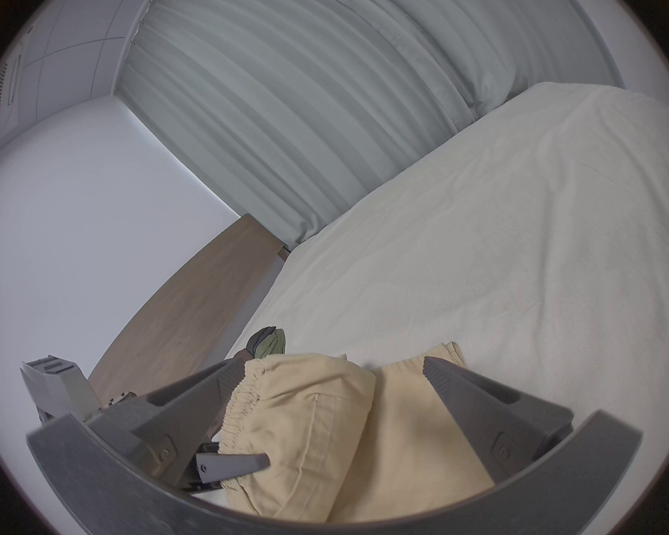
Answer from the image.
**What depth does the camera see the surface at (x=228, y=143) at?**
I'd say 104.3 centimeters.

**Would you say the surface at (x=203, y=328) lies more than 200 centimeters from where the camera is? Answer yes or no.**
no

**I want to know how far the surface at (x=203, y=328) is from the surface at (x=228, y=143).**
About 115.9 centimeters.

**Is the surface at (x=190, y=298) farther from the camera than the surface at (x=180, y=345), or is it the other way around?**
The surface at (x=190, y=298).

**In three-dimensional space, how far apart are the surface at (x=338, y=230) and the surface at (x=180, y=345)?**
Close to 98.7 centimeters.

